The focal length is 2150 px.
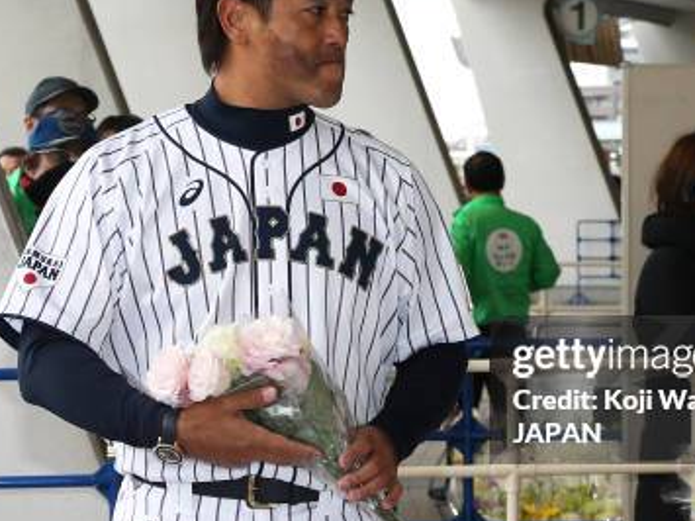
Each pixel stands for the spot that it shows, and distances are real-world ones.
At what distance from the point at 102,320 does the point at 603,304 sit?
20.6 meters

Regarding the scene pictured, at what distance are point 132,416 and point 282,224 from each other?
33 cm

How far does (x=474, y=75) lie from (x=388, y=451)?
91.2 feet

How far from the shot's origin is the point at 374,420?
9.35 feet

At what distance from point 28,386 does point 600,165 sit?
27433 millimetres

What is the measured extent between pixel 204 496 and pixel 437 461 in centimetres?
839

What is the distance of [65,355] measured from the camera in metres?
2.79

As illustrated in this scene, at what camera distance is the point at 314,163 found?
9.43 ft

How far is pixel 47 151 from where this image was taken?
22.7ft

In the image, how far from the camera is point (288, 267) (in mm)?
2800

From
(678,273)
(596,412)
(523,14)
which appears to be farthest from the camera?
(523,14)

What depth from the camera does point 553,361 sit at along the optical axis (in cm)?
394

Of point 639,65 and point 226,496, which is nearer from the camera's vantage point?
point 226,496

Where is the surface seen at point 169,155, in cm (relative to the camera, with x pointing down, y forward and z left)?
(-14, 286, 24)

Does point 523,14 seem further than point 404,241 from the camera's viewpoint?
Yes

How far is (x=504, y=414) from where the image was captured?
3.93 m

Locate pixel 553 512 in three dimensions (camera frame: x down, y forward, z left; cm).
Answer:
(77, 658, -63)

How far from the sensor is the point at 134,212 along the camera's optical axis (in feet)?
9.27

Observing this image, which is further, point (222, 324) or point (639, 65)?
point (639, 65)

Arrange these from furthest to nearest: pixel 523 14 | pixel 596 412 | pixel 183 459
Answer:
pixel 523 14, pixel 596 412, pixel 183 459

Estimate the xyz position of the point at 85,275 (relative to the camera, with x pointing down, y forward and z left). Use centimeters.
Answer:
(2, 281, 34)

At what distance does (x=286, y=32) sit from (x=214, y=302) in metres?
0.38

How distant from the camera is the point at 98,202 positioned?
283 cm
